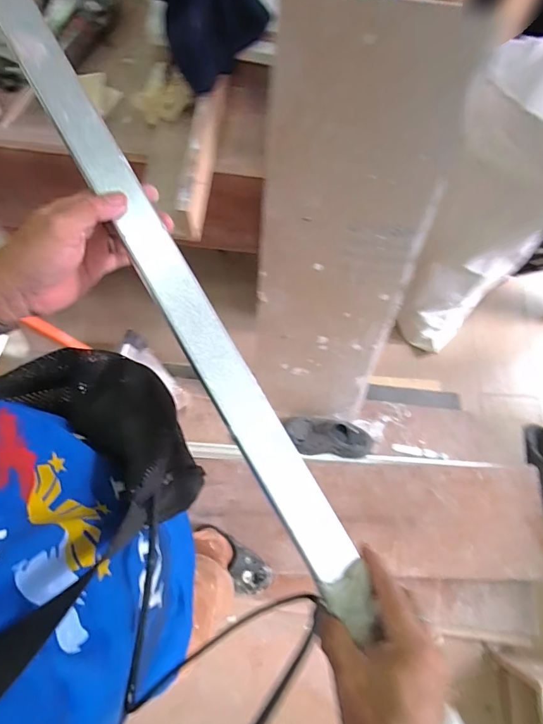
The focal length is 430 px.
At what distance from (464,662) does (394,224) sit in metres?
1.331

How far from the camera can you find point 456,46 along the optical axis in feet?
2.003

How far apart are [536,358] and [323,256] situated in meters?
1.423

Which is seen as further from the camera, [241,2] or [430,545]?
[430,545]

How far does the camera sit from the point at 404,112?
67.9 centimetres

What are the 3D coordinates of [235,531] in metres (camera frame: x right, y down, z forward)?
(-0.104, 0.495, 1.257)

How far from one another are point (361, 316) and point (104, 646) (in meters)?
0.888

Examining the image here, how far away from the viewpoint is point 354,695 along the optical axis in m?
0.260

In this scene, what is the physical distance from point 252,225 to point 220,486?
2.548 feet

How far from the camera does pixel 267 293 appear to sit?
0.999 meters

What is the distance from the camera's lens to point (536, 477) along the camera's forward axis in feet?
4.211

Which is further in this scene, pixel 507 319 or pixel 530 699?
pixel 507 319

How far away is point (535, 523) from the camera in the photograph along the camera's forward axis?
49.68 inches

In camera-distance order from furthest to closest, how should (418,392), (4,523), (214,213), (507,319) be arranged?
(507,319)
(418,392)
(214,213)
(4,523)

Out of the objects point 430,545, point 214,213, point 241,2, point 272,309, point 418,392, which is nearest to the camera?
point 241,2

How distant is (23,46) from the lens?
361 millimetres

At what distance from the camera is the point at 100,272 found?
384 mm

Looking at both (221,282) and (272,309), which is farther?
(221,282)

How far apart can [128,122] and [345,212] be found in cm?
44.8

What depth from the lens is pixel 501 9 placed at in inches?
55.37

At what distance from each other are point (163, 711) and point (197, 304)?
128.4cm

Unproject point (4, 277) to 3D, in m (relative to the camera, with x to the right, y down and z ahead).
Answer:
(-0.191, -0.061, 0.307)

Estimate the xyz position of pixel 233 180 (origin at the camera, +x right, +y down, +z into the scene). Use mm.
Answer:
(-72, -348, 809)
